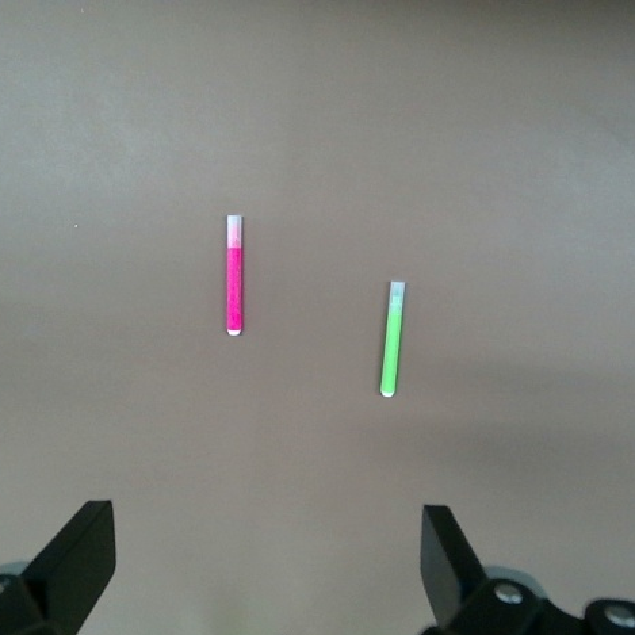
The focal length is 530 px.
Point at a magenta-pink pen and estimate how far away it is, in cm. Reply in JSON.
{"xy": [233, 220], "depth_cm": 57.6}
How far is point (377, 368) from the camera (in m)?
0.607
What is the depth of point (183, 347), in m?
0.605
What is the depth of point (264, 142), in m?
0.564
